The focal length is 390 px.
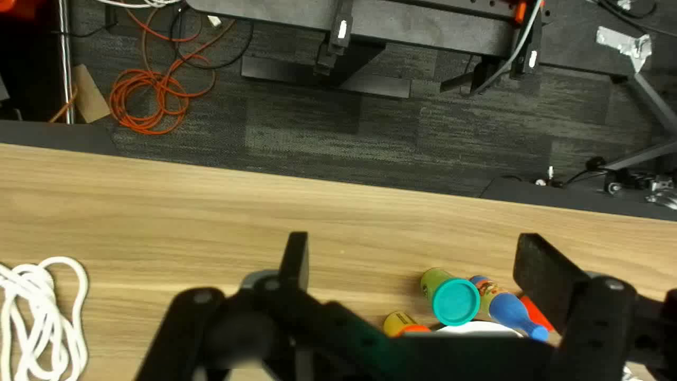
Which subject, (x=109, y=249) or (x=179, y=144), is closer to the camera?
(x=109, y=249)

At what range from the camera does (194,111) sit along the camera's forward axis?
1.399m

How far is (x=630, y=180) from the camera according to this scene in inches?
62.76

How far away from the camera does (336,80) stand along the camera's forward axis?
1.231 meters

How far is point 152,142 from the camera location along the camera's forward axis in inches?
54.69

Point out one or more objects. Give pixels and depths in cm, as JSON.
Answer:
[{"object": "teal lid", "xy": [456, 301], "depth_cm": 39.8}]

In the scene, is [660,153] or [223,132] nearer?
[223,132]

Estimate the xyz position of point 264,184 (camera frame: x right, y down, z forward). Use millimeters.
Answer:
(-79, -8, 401)

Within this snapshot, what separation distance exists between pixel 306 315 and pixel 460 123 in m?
1.585

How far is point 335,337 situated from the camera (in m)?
0.086

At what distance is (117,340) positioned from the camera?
39.7 centimetres

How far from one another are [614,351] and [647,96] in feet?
6.613

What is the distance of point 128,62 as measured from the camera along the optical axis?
1337 millimetres

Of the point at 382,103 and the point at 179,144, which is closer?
the point at 179,144

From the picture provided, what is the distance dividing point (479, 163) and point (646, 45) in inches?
42.09

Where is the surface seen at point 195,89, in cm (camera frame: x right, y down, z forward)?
(-51.8, -36.7, 138.7)

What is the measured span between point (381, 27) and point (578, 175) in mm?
1536

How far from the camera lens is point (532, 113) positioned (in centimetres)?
161.4
